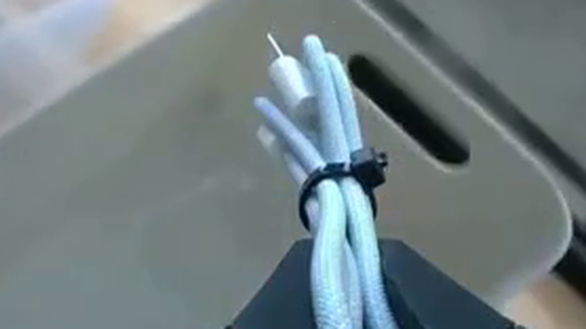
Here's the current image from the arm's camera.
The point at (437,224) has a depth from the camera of 10.2 in.
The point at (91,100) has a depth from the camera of 7.7 in.
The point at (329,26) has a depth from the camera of 9.7 in.
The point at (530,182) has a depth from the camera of 9.1 in.
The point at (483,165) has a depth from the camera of 9.5 in.
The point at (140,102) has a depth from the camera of 8.9 in.
